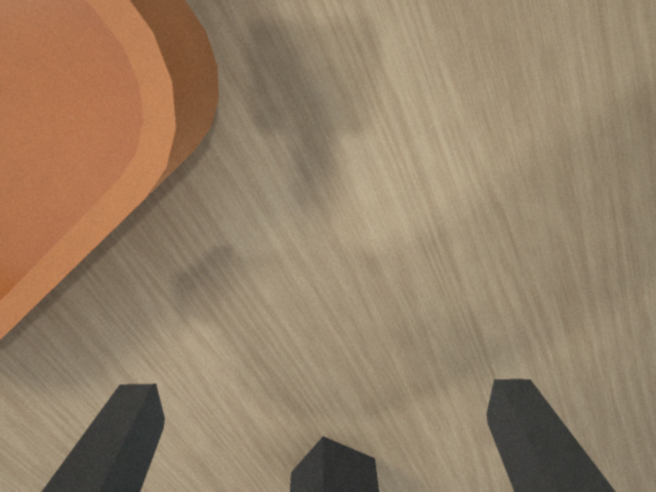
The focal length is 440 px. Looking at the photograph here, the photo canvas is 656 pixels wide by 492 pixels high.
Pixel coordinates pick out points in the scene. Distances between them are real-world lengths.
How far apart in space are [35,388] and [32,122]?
0.13m

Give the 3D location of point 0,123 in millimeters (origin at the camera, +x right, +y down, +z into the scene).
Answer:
(-113, -42, 150)

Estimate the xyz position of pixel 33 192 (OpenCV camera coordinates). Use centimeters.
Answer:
(-10.9, -2.0, 16.1)

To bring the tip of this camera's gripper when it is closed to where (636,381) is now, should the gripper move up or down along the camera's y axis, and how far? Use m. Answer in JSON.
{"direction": "down", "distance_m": 0.034}

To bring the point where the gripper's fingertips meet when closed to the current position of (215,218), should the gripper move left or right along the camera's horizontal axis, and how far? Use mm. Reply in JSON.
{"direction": "left", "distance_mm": 43}

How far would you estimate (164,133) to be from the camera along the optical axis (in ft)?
0.35

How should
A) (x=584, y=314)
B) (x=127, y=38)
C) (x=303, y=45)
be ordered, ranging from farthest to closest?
1. (x=584, y=314)
2. (x=303, y=45)
3. (x=127, y=38)

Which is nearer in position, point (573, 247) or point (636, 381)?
point (573, 247)

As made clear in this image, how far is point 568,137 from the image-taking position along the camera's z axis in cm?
15.9

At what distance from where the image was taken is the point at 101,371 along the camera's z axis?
8.03 inches

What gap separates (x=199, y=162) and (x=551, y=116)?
12.8 centimetres

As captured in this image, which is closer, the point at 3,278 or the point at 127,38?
the point at 127,38

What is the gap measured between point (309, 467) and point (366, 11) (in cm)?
20.6

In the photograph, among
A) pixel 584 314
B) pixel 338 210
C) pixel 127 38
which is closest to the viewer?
pixel 127 38

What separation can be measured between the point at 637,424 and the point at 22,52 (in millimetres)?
314

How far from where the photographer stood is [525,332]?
19.8 centimetres

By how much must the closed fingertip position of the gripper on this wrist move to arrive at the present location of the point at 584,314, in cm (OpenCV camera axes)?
(11.5, -0.2, 10.2)

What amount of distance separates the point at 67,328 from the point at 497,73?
202 millimetres

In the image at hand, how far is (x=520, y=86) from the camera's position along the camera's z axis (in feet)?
0.49

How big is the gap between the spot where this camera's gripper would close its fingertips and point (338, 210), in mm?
91

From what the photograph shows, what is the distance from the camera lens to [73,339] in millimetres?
196

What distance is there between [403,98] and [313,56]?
1.34 inches

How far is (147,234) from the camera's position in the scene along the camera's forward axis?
6.82 inches

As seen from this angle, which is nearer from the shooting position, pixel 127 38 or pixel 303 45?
pixel 127 38

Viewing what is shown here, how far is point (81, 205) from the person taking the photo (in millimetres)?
164

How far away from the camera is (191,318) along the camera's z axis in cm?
19.1

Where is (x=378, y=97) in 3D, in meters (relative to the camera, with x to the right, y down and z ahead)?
(0.018, -0.051, 0.152)
